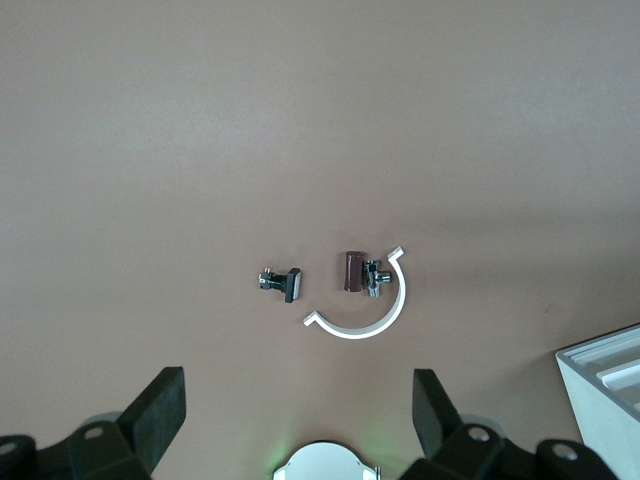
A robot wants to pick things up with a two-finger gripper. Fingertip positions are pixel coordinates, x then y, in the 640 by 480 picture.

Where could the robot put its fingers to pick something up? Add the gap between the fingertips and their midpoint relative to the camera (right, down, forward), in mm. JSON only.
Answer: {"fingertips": [[357, 246], [367, 298]], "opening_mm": 89, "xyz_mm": [64, 46, 628]}

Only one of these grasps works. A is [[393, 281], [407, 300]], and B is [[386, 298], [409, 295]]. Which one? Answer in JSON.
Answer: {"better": "B", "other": "off_balance"}

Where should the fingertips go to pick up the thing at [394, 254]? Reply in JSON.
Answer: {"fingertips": [[378, 309], [391, 328]]}

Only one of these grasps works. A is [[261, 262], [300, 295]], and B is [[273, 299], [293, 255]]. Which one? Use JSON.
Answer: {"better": "B", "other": "slips"}

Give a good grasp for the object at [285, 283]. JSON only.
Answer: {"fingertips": [[256, 283], [306, 275]]}

